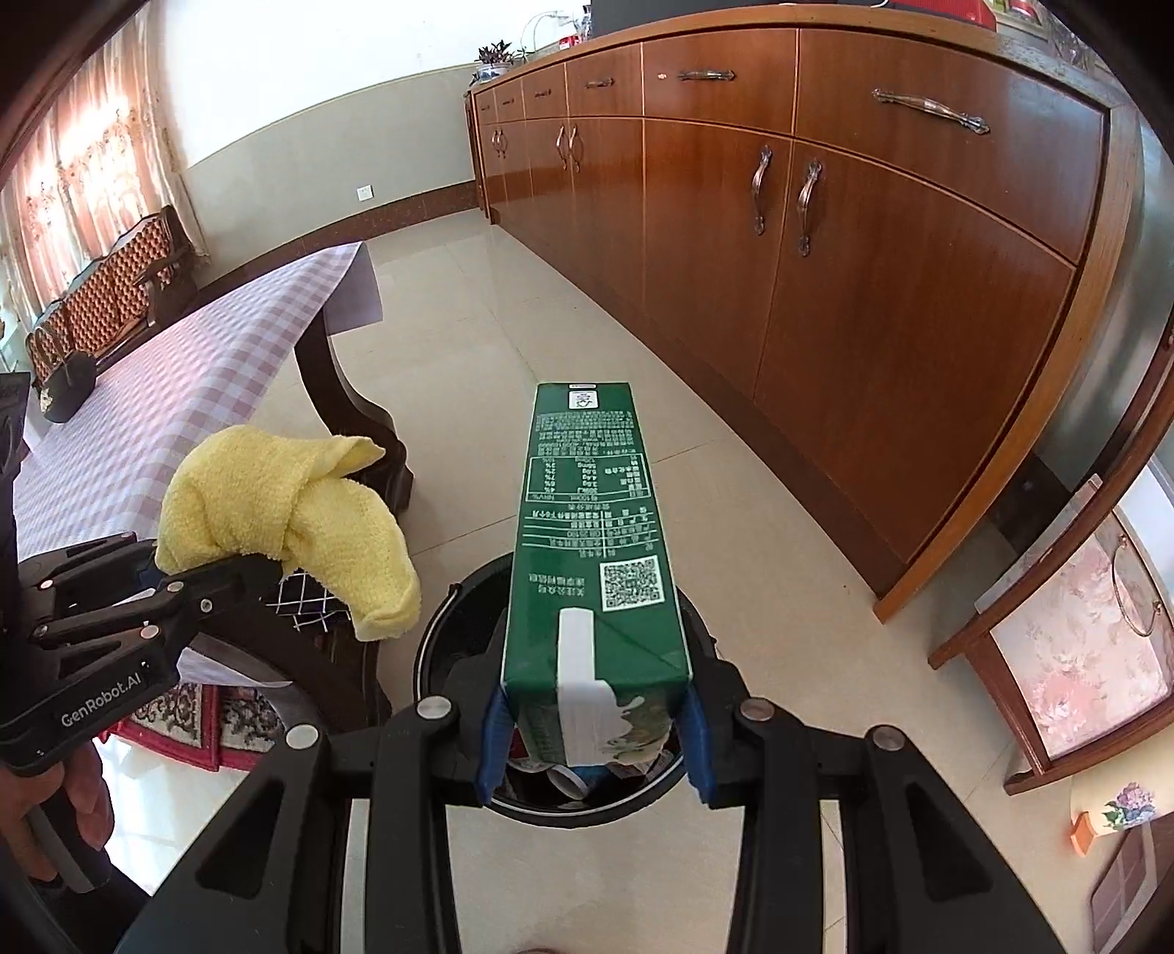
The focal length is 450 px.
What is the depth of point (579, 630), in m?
0.09
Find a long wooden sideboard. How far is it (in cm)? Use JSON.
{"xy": [862, 223], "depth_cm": 37.3}
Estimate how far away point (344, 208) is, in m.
1.90
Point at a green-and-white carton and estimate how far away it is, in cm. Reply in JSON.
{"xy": [596, 674], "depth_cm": 8.4}
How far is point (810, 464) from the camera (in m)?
0.66
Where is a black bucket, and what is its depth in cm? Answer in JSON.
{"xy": [458, 630], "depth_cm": 38.6}
